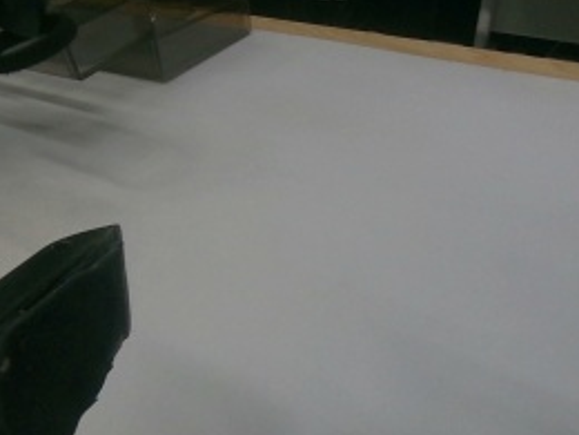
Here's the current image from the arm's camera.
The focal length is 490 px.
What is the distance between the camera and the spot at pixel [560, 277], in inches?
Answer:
8.0 in
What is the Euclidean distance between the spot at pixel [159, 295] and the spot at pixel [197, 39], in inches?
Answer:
10.3 in
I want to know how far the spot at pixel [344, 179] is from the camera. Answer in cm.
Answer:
27.0 cm
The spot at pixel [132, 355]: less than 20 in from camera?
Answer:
Yes
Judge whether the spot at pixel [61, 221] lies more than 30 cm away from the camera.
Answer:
No
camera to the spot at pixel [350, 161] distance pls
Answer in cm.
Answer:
28.5 cm
